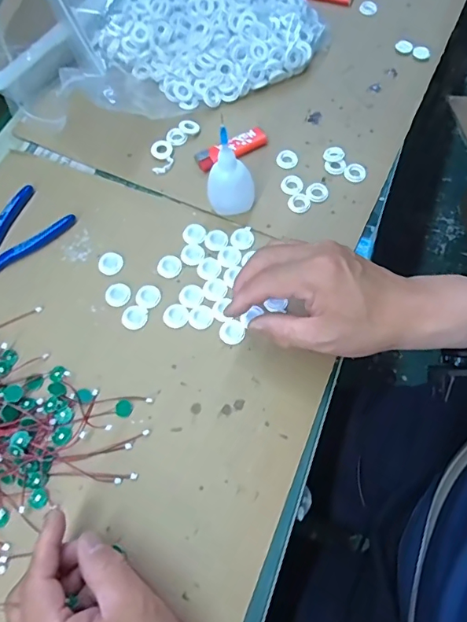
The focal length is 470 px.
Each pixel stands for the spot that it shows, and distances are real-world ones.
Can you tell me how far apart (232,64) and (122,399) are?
0.391 metres

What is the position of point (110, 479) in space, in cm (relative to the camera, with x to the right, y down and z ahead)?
(-9.7, 13.5, 40.2)

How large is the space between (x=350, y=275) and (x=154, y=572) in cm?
26.7

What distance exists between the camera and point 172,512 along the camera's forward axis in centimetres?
39.0

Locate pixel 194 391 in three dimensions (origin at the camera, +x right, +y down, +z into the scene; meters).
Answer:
(-0.032, 0.071, 0.426)

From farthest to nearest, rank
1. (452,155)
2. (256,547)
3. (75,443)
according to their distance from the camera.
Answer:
(452,155) → (75,443) → (256,547)

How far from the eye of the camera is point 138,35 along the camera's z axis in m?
0.565

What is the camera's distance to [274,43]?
20.59 inches

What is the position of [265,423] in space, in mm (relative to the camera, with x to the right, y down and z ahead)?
(29, 96, 410)

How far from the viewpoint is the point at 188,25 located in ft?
1.835

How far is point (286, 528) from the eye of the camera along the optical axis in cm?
37.9

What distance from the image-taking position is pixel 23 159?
0.538 metres

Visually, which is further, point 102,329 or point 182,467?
point 102,329

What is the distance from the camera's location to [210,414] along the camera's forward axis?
1.369 feet

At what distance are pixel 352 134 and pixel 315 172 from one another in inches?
2.75

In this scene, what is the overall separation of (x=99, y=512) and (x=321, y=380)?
0.208 m

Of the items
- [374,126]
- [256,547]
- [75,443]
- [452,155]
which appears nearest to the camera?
[256,547]

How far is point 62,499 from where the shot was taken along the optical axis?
0.400 meters

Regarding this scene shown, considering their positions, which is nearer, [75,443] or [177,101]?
[75,443]

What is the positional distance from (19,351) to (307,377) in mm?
261

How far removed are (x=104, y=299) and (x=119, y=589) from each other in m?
0.243

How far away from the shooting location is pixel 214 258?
0.468 meters
